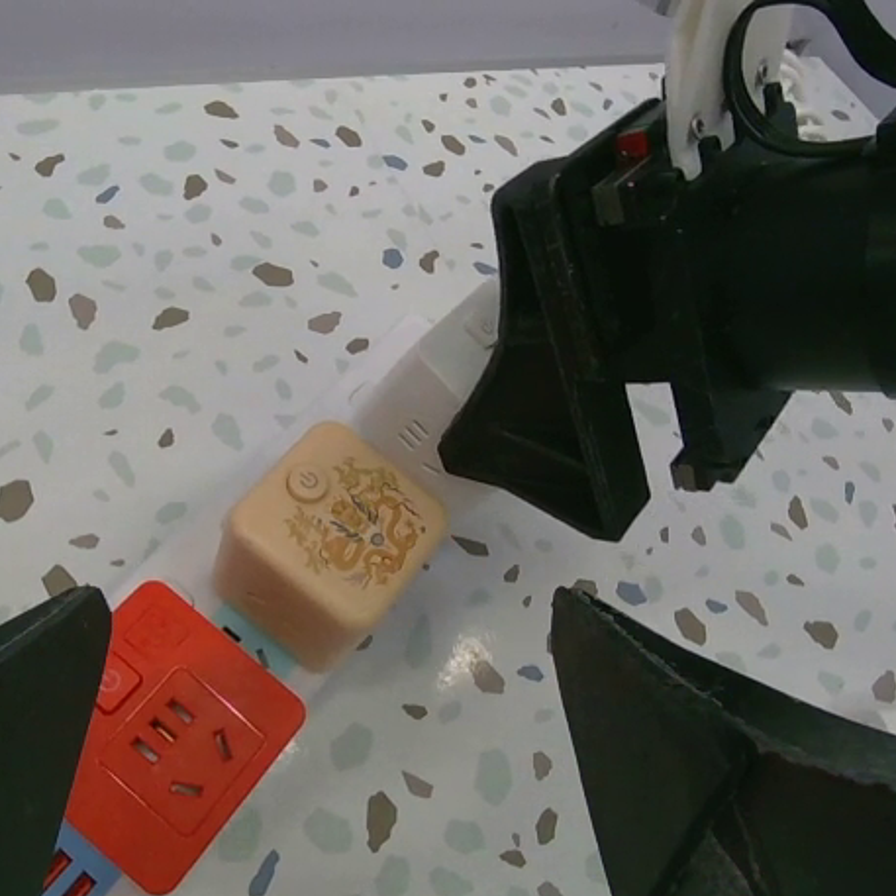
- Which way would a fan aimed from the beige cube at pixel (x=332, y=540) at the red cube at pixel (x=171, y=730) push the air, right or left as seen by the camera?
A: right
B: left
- B: left
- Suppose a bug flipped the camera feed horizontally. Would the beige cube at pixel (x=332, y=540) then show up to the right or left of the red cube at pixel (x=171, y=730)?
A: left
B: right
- A: left
